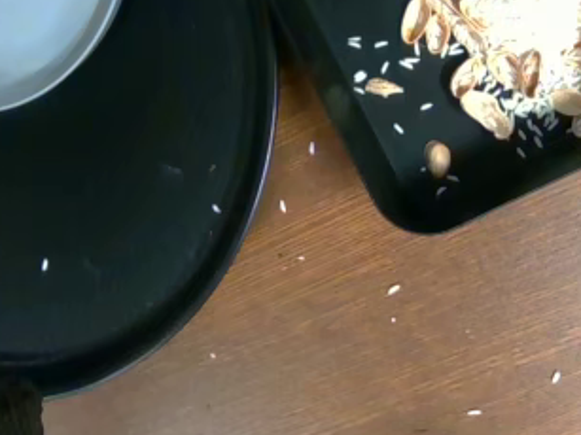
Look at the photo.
Q: Answer this for the image: point (250,384) closer to the camera than point (322,76)? Reply YES or NO.
A: NO
Q: how far between point (580,373) and point (114,89)
A: 0.28m
Q: i need the depth for point (332,157)
A: 0.31m
Q: Report the depth value at point (137,171).
A: 0.33m
